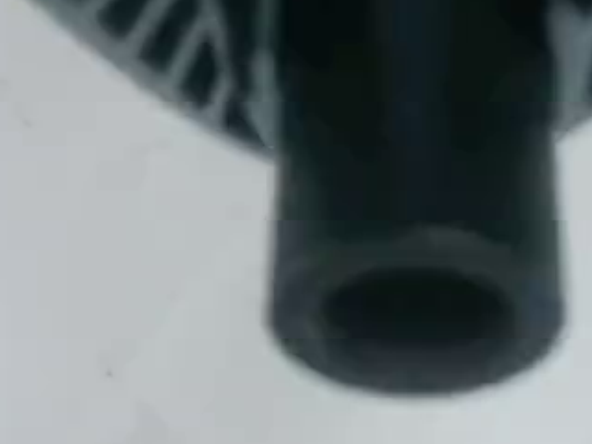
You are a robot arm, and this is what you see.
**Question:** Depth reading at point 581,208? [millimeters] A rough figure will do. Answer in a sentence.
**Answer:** It's 252 mm away.

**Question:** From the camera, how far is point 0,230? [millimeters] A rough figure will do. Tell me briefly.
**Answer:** 205 mm.

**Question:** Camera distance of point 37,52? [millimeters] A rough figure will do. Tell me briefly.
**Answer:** Somewhere near 212 mm.

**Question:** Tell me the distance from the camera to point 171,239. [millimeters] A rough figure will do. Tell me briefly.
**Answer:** About 218 mm.

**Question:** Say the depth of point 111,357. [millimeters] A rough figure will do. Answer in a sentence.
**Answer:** It's 210 mm away.

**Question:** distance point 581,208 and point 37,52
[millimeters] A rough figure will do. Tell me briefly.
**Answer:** Close to 159 mm.

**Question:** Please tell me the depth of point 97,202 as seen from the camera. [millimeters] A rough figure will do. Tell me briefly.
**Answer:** Maybe 213 mm.

